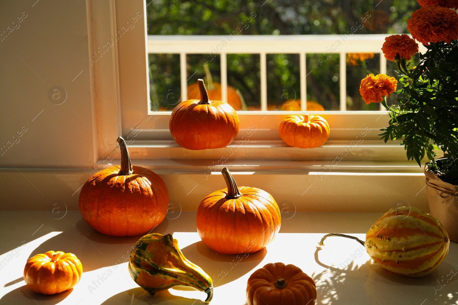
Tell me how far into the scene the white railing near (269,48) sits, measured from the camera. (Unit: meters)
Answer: Depth: 1.534 meters.
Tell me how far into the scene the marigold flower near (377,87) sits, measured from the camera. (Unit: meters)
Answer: Depth: 0.790 meters.
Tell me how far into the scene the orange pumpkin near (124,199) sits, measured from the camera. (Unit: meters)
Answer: Depth: 0.823 meters.
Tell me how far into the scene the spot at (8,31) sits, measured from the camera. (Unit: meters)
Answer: Depth: 0.908 meters.
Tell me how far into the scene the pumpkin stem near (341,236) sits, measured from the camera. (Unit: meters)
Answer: Depth: 0.788 meters.
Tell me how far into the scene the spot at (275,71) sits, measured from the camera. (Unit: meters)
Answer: Depth: 2.271 meters.
